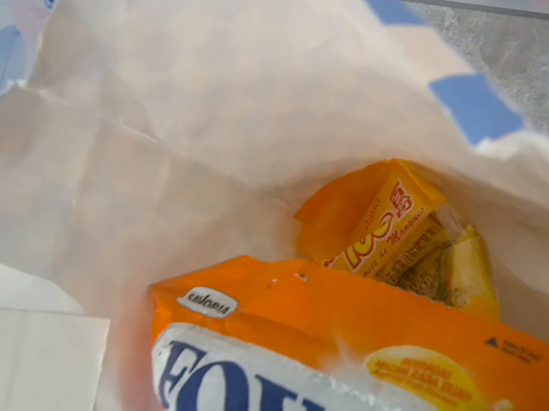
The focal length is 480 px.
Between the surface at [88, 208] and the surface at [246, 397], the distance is 7.5 centimetres.
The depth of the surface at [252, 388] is 11.2 centimetres.
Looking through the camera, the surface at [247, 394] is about 11.2 centimetres away.
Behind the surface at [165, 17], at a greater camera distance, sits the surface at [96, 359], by 2.4 centimetres.
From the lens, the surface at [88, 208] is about 15.3 centimetres away.
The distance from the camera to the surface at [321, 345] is 11.5 centimetres.
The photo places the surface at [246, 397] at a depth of 11.2 centimetres.
